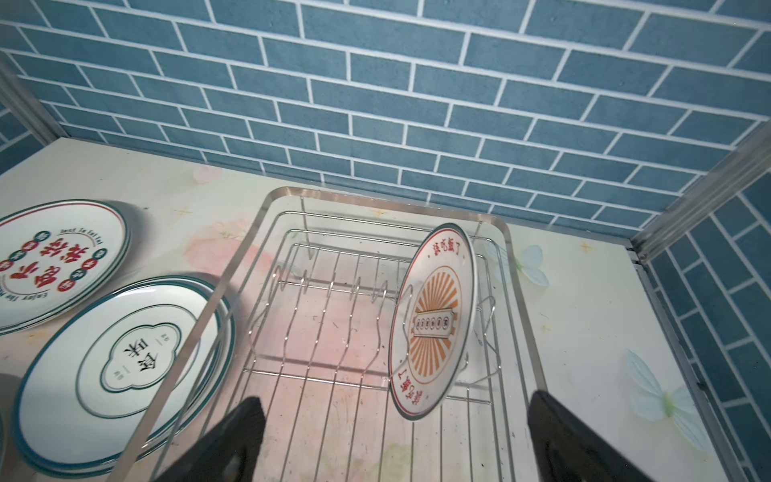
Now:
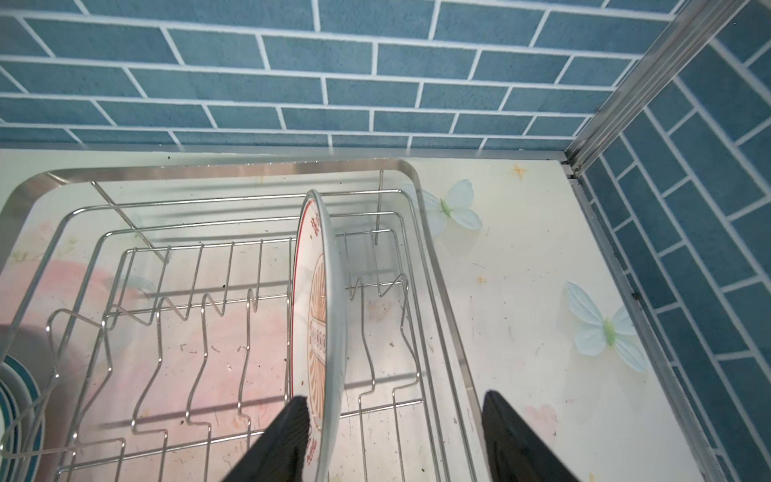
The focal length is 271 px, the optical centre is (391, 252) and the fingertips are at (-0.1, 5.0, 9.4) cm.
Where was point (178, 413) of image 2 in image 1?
[307, 362]
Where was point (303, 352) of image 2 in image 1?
[403, 340]
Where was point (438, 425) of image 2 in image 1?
[499, 433]
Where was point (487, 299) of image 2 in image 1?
[549, 344]
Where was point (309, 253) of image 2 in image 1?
[423, 268]
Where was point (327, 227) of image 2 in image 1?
[461, 247]
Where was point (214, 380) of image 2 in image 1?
[333, 347]
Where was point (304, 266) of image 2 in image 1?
[415, 277]
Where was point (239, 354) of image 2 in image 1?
[351, 333]
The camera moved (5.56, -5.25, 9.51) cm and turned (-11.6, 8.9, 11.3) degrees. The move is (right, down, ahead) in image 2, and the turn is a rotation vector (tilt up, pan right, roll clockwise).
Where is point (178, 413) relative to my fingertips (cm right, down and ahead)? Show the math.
Match in image 1: (307, 362)
Lens distortion: small
Without the rotation = (307, 362) rotated by (11.6, -8.9, -11.3) degrees = (284, 324)
Parallax in x = 284 − 178 = 106 px
Pixels from centre = 284 − 391 = -107 px
Depth = (focal length × move right − pixels from centre × move ahead) ÷ parallax = (271 × 5.56 − (-107) × 9.51) ÷ 106 = (1506.76 − (-1017.57)) ÷ 106 = 2524.33 ÷ 106 = 23.8 cm
Right of the camera ≈ -18.9 cm
Down from the camera ≈ 13.2 cm
Offset = (right, down, depth) − fingertips = (-18.9, 13.2, 23.8) − (-0.1, 5.0, 9.4) = (-18.8, 8.2, 14.4) cm
If I closed now, would that point be between the fingertips? no
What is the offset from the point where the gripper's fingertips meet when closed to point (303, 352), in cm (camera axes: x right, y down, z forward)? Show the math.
Match in image 1: (403, 340)
Lens distortion: small
Without the rotation = (403, 340) rotated by (11.6, -8.9, -11.3) degrees = (372, 283)
Parallax in x = 372 − 303 = 69 px
Pixels from centre = 372 − 391 = -19 px
Depth = (focal length × move right − pixels from centre × move ahead) ÷ parallax = (271 × 5.56 − (-19) × 9.51) ÷ 69 = (1506.76 − (-180.69)) ÷ 69 = 1687.45 ÷ 69 = 24.5 cm
Right of the camera ≈ -8.0 cm
Down from the camera ≈ 8.4 cm
Offset = (right, down, depth) − fingertips = (-8.0, 8.4, 24.5) − (-0.1, 5.0, 9.4) = (-7.9, 3.4, 15.1) cm
If I closed now, would that point be between the fingertips? no
